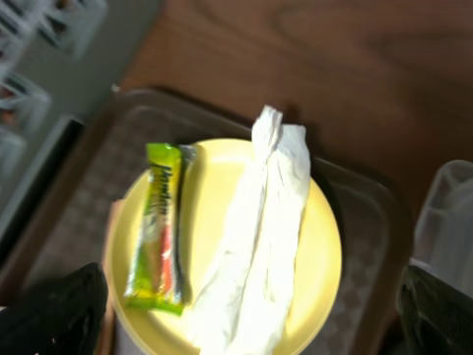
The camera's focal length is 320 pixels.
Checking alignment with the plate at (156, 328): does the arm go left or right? Left, no doubt.
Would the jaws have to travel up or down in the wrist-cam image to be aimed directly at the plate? Down, as the camera sees it.
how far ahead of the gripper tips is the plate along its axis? About 108 millimeters along the axis.
